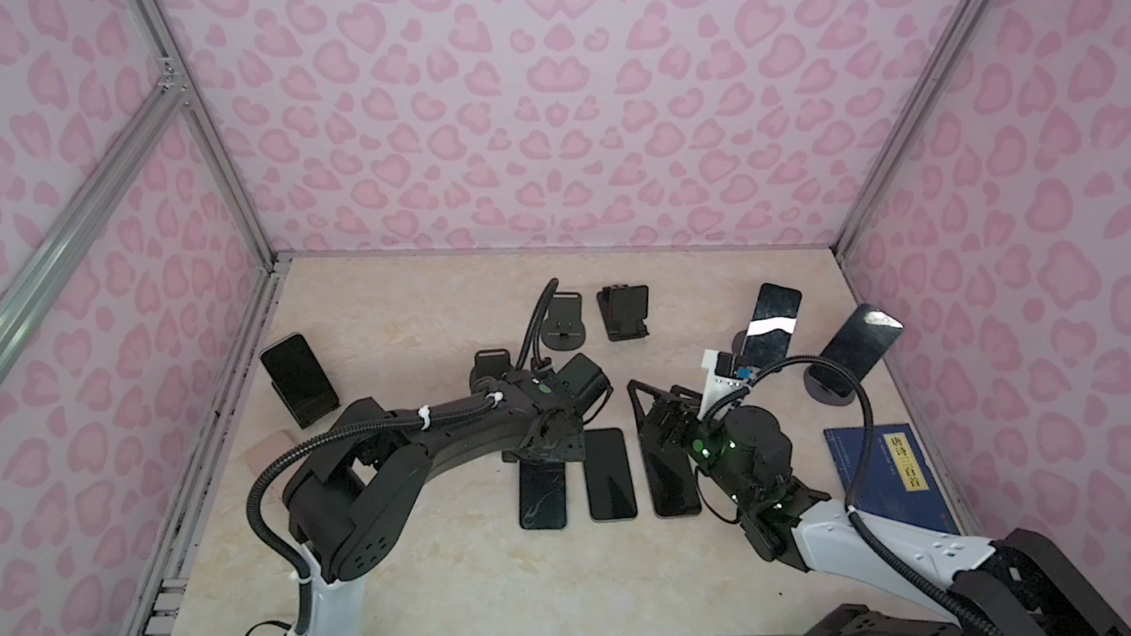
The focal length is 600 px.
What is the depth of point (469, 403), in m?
0.597
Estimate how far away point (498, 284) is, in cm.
117.6
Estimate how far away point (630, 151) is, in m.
1.093
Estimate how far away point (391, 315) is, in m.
1.129
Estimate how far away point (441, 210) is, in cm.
117.7
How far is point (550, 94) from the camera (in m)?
1.005
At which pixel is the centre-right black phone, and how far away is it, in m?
(609, 470), 0.929 m
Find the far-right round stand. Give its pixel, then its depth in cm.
(821, 392), 102.6 cm
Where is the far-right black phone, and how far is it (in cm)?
(861, 342), 94.2 cm
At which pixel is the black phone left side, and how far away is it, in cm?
(297, 380), 92.3 cm
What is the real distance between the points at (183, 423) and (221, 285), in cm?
26.0
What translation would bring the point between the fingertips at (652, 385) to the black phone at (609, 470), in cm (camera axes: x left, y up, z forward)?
5.1, -14.0, 7.3
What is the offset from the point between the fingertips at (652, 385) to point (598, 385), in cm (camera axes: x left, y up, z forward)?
8.8, 1.3, -9.5
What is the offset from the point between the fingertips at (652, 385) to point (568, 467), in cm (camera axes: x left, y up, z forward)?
11.4, -13.3, 6.3
